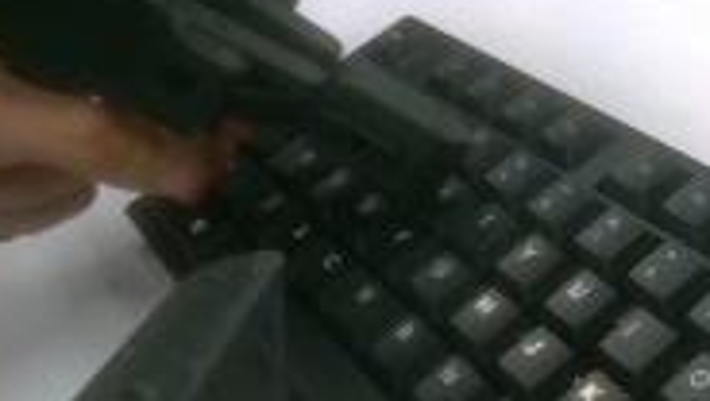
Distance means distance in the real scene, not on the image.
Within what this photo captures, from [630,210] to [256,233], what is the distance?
4.41 inches

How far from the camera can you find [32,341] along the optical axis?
0.288 meters

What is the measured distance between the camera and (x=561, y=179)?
0.229 m

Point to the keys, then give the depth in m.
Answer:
[592, 399], 0.176 m

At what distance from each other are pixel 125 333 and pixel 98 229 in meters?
0.061

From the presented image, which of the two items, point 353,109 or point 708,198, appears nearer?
point 708,198

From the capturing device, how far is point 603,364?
0.184 meters

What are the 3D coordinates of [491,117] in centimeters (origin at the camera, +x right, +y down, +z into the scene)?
(4.4, -2.6, 26.3)

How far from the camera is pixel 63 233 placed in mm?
327

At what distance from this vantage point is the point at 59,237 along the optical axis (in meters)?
0.327

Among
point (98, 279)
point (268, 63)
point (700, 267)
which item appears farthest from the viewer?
point (98, 279)

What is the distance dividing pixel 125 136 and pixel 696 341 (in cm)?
15.1

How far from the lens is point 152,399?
0.069 m

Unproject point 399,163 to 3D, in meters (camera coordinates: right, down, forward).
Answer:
(0.013, -0.010, 0.232)

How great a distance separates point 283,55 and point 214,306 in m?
0.143

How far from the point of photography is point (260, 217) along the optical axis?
10.45 inches

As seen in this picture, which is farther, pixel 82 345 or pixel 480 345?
pixel 82 345

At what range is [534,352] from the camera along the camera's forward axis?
0.190m
